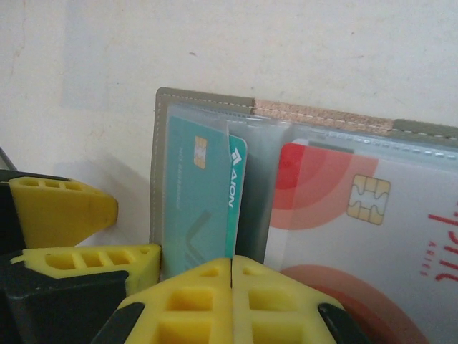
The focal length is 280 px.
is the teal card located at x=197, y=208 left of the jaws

yes

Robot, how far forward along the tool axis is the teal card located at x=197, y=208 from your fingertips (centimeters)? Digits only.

2.7

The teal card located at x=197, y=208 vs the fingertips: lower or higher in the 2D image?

higher

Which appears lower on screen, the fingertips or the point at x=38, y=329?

the point at x=38, y=329

